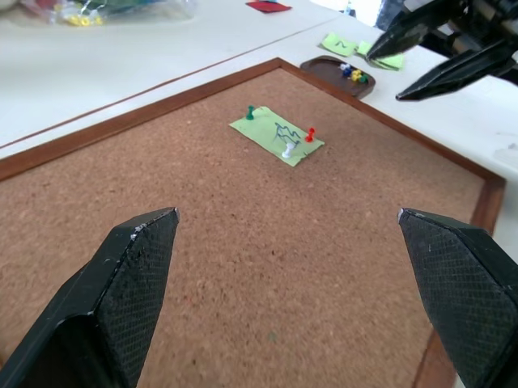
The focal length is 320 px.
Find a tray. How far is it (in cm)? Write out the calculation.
Position in the image: (338, 75)
Opposite edges: (309, 60), (371, 91)
Span in pixels = √((371 − 309)² + (91 − 60)²) = 69 px
Actual span ≈ 9.2 cm
Depth = focal length × actual span ÷ span in pixels = 320 × 9.2 ÷ 69 = 42.7 cm
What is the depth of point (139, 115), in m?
0.27
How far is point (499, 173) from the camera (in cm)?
33.3
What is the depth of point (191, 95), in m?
0.31
